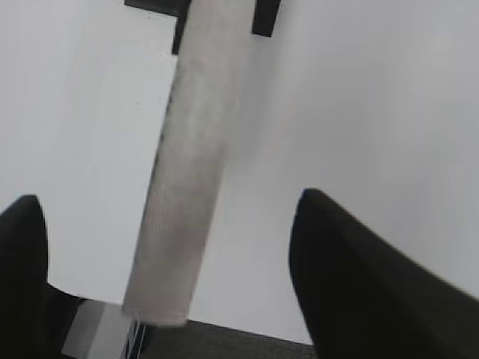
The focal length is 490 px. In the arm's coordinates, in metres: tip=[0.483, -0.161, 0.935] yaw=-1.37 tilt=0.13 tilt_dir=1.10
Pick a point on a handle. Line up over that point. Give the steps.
Handle: at (198, 108)
Where the gripper would land: (173, 212)
Error right in the image: about 0.006 m
Error up in the image: about 0.027 m
Image right, in the arm's axes = (cos(yaw), sin(yaw)) = (cos(-1.37), sin(-1.37)) = (0.199, -0.980)
Image up, in the arm's axes = (-sin(yaw), cos(yaw)) = (0.980, 0.199)
Move = error right * image right + error up * image up = 0.006 * (0.199, -0.980) + 0.027 * (0.980, 0.199) = (0.028, -0.001) m
Target = tip + move = (0.483, -0.161) + (0.028, -0.001) = (0.511, -0.162) m
Length of the move = sqrt(0.028^2 + (-0.001)^2) = 0.028 m
Lined up already (within 0.02 m)? 0.028 >= 0.02, so no
